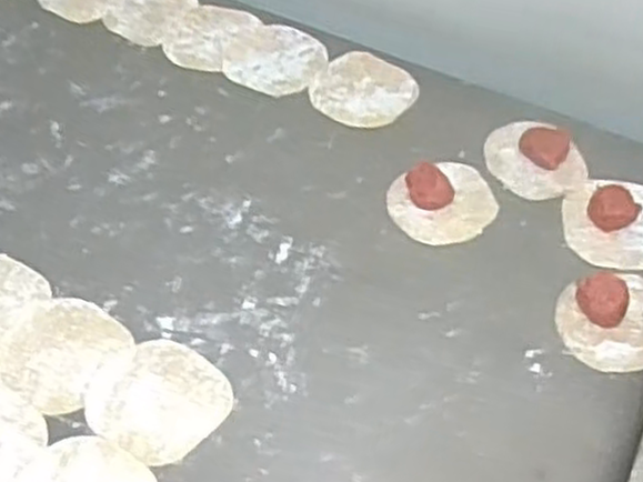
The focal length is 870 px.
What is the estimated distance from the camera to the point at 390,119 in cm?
71.3

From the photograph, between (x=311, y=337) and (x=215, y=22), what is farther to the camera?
(x=215, y=22)

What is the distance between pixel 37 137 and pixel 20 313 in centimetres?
16.7

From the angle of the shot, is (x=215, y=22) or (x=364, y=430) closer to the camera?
(x=364, y=430)

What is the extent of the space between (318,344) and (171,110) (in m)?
0.245

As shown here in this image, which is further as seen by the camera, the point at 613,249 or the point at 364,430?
the point at 613,249

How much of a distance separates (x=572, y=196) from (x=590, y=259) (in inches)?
2.24

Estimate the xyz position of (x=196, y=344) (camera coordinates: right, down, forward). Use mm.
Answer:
(-84, 69, 577)

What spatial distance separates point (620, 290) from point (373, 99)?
254 millimetres

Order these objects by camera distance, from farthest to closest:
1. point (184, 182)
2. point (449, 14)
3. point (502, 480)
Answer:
point (449, 14) → point (184, 182) → point (502, 480)

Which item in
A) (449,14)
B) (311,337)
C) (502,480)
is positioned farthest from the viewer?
(449,14)

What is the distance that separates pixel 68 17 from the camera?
2.525 ft

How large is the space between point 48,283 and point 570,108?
435 mm

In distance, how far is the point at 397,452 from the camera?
538mm

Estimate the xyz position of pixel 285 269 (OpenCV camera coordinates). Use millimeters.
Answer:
(-25, 20, 615)

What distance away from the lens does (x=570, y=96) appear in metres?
0.725

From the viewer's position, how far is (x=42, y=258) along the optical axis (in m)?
0.618

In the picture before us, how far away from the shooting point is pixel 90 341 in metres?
0.575

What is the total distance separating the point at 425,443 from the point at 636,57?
36.2cm

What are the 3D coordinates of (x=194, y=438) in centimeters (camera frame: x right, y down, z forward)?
(-7.9, 12.3, 53.6)

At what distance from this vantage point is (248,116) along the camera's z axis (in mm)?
706

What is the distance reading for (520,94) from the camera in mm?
739

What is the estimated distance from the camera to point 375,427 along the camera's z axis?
0.547 m
